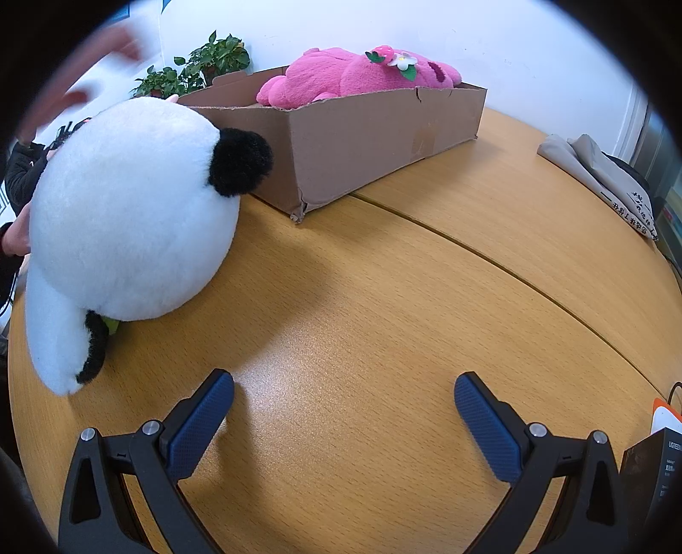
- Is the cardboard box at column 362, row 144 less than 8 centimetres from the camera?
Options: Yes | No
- No
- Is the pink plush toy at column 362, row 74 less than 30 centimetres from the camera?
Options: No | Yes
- Yes
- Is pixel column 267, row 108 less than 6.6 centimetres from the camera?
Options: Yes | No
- No
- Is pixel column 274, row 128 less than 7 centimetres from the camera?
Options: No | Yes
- No
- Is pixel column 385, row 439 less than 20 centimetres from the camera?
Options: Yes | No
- Yes
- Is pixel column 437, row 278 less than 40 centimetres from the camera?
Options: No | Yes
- Yes
